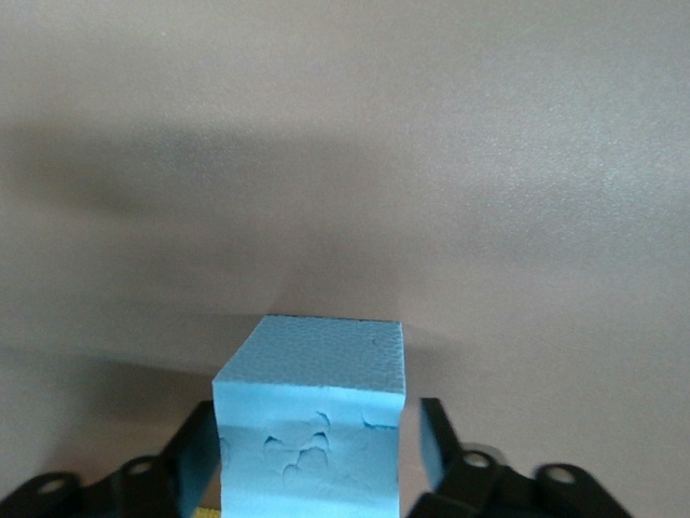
Q: How far is the light blue block from where the fingertips are?
A: 0.045m.
